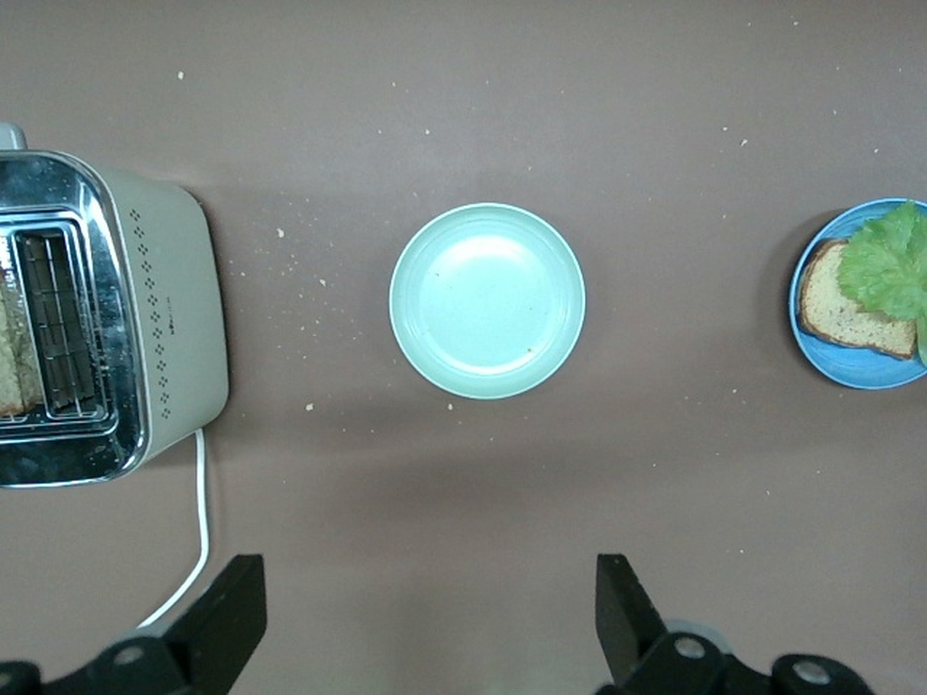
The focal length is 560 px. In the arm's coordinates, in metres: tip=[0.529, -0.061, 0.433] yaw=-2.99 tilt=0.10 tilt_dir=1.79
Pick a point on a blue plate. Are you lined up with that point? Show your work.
Blue plate: at (487, 293)
Where the gripper would land: (455, 337)
Offset right in the picture ≈ 0.034 m
Offset up in the picture ≈ 0.045 m
Picture right, in the arm's axes = (cos(yaw), sin(yaw)) = (cos(-2.99), sin(-2.99)) = (-0.989, -0.151)
Picture up, in the arm's axes = (-sin(yaw), cos(yaw)) = (0.151, -0.989)
Move = offset right * picture right + offset up * picture up = 0.034 * (-0.989, -0.151) + 0.045 * (0.151, -0.989) = (-0.027, -0.050) m
Target = tip + move = (0.529, -0.061) + (-0.027, -0.050) = (0.502, -0.111) m
Length of the move = sqrt((-0.027)^2 + (-0.050)^2) = 0.057 m
Lined up (within 0.02 m)? 0.057 >= 0.02, so no
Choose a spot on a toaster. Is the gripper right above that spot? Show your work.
Toaster: at (113, 368)
Where the gripper would land: (455, 337)
Offset right in the picture ≈ -0.250 m
Offset up in the picture ≈ 0.010 m, ignoring height (the point only appears below the landing spot because of the viewpoint)
Picture right, in the arm's axes = (cos(yaw), sin(yaw)) = (cos(-2.99), sin(-2.99)) = (-0.989, -0.151)
Picture up, in the arm's axes = (-sin(yaw), cos(yaw)) = (0.151, -0.989)
Move = offset right * picture right + offset up * picture up = -0.250 * (-0.989, -0.151) + 0.010 * (0.151, -0.989) = (0.249, 0.028) m
Target = tip + move = (0.529, -0.061) + (0.249, 0.028) = (0.778, -0.033) m
Length of the move = sqrt(0.249^2 + 0.028^2) = 0.251 m
Lined up (within 0.02 m)? 0.251 >= 0.02, so no
